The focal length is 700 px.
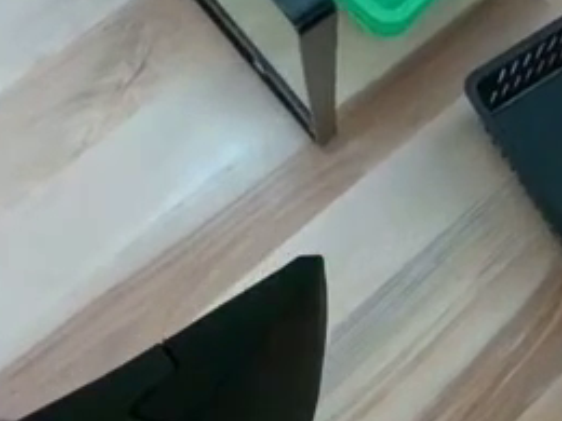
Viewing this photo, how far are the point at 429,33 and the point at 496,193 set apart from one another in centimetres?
8.4

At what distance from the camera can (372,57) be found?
0.29 metres

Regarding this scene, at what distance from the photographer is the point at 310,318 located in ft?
0.31

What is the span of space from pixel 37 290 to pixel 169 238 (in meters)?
0.06

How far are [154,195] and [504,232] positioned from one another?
163 mm

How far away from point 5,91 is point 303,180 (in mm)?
138

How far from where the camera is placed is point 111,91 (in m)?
0.34

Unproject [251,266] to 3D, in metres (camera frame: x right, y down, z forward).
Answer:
(-0.011, 0.025, 0.329)

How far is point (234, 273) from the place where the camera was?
0.33 meters

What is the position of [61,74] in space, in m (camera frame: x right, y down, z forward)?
(-0.097, -0.063, 0.340)

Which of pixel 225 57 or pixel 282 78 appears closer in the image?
pixel 282 78

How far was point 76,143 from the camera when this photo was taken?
1.105ft

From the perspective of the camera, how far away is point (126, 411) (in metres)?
0.07

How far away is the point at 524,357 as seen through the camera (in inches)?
12.59

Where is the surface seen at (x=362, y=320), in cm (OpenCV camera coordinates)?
(3.8, 5.0, 32.5)

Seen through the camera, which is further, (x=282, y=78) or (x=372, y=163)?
(x=372, y=163)

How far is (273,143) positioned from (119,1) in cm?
9.7

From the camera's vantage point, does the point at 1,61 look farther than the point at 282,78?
Yes

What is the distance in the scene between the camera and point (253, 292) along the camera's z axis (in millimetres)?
94

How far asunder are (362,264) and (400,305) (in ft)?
0.09

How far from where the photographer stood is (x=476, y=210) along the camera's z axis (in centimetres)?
32.6
